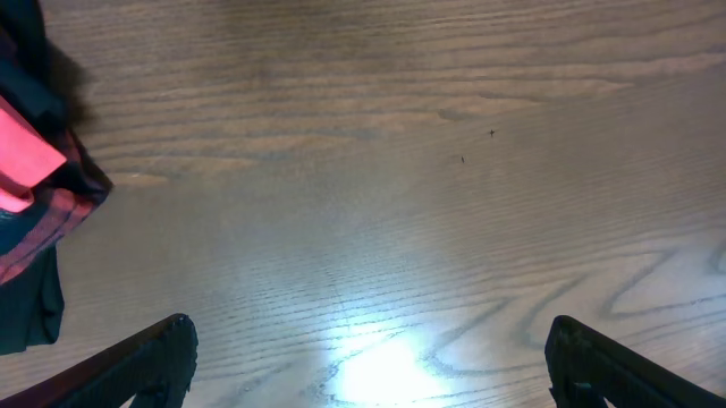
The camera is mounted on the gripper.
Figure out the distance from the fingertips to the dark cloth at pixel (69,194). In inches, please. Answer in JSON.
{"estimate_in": 10.2}

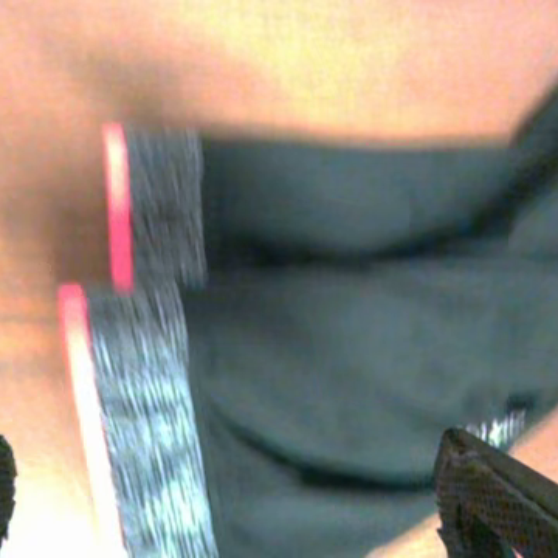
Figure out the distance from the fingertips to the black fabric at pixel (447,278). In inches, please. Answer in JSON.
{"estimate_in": 8.2}

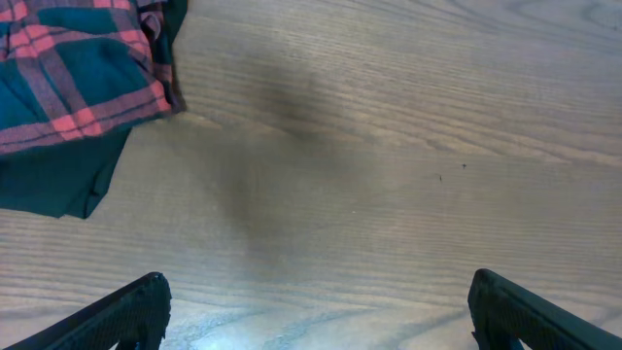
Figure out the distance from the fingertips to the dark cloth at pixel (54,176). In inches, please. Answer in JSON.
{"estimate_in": 11.8}

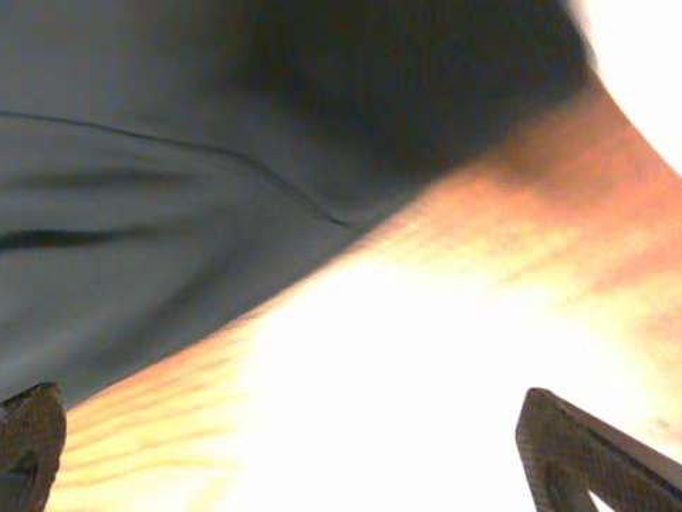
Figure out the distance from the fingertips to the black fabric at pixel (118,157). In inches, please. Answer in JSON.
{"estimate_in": 4.8}

